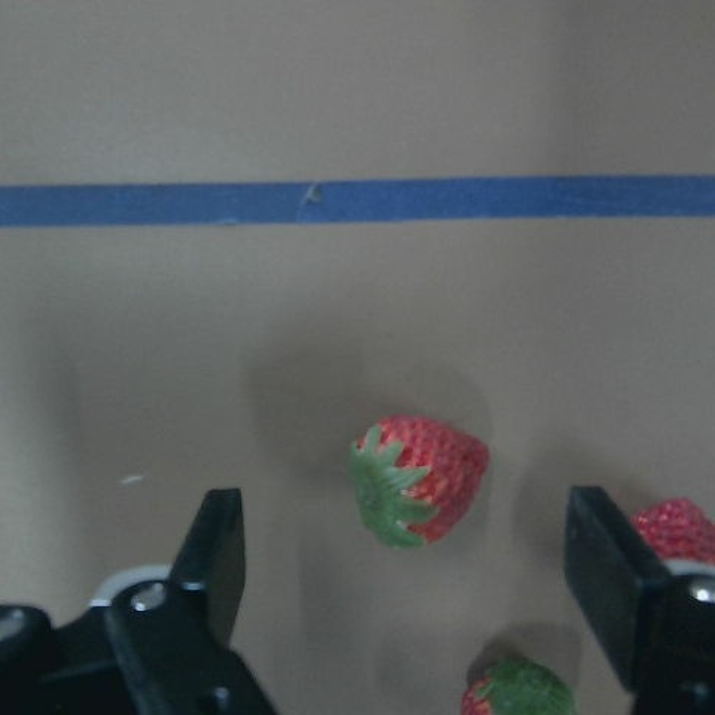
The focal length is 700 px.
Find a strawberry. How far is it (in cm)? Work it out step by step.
Pixel: (417, 468)
Opposite edges: (383, 541), (434, 420)
Span in the image = √((434 − 383)² + (541 − 420)²) = 131 px
Actual span ≈ 3.1 cm
Distance = focal length × actual span / span in the image = 700 × 3.1 / 131 = 16.6 cm
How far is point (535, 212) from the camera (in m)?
0.166
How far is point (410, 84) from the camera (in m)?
0.157
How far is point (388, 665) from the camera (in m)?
0.206
